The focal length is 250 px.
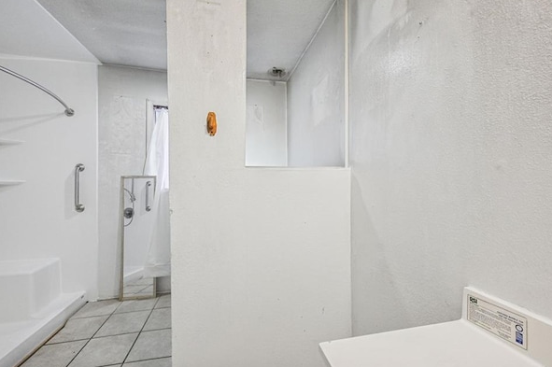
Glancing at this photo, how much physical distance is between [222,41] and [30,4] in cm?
146

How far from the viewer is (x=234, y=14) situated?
3.83 ft

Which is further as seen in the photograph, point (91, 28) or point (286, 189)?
point (91, 28)

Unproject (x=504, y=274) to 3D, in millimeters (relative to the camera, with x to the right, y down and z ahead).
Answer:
(532, 210, 583)

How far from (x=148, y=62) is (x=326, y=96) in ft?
5.88

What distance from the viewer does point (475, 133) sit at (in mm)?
653

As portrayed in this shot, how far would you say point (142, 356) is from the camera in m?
1.61

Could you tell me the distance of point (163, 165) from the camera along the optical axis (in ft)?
8.34

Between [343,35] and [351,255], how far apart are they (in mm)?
1207

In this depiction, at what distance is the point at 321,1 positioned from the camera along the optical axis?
1.52 meters

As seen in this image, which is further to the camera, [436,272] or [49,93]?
[49,93]

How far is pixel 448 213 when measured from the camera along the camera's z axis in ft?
2.43

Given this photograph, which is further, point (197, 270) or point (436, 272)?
point (197, 270)

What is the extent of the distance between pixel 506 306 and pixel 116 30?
2.59m

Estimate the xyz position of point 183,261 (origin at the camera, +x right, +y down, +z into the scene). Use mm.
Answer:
(-404, 340, 1125)

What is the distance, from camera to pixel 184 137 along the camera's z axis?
3.69 ft

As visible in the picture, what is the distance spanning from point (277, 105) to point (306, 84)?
1.17 ft

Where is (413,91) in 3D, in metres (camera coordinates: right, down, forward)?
(0.48, -0.32, 0.88)

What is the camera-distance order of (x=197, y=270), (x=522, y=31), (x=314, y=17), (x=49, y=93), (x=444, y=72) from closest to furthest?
(x=522, y=31) → (x=444, y=72) → (x=197, y=270) → (x=314, y=17) → (x=49, y=93)

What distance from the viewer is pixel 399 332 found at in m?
0.62

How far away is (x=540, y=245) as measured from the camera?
517 mm

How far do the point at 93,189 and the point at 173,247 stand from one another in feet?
6.02

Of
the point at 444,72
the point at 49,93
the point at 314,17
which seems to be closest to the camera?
the point at 444,72
